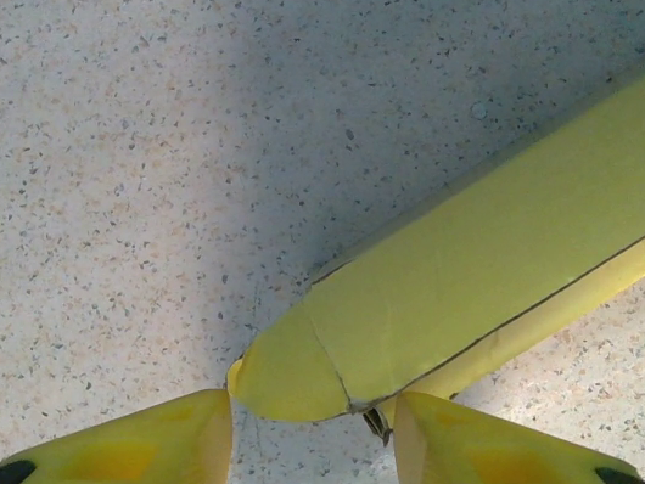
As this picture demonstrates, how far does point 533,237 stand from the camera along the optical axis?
0.10 metres

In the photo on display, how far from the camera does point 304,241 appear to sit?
237 mm

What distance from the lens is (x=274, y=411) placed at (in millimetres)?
96

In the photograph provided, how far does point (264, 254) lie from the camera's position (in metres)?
0.24

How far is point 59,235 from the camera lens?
0.780 feet

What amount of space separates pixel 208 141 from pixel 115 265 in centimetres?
8.0

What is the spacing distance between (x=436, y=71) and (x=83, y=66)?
177 mm

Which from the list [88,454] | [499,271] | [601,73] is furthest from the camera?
[601,73]

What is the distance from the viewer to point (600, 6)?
0.23m

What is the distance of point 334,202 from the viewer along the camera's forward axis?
0.775ft

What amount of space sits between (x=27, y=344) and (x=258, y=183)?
0.486 feet

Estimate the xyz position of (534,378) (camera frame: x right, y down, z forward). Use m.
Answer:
(0.106, 0.068, 0.239)

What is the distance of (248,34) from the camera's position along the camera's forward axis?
23.3cm

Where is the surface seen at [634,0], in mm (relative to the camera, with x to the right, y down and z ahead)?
(150, -116, 231)

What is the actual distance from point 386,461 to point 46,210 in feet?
0.71

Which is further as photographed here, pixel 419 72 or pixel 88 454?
pixel 419 72

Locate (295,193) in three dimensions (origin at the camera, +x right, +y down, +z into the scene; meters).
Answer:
(-0.014, -0.024, 0.236)

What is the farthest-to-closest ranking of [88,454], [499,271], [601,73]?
[601,73] > [499,271] > [88,454]

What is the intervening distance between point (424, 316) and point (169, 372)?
0.590 feet

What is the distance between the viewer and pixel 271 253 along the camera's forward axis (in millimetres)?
237

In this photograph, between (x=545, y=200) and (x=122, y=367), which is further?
(x=122, y=367)

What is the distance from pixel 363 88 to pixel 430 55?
3.6cm
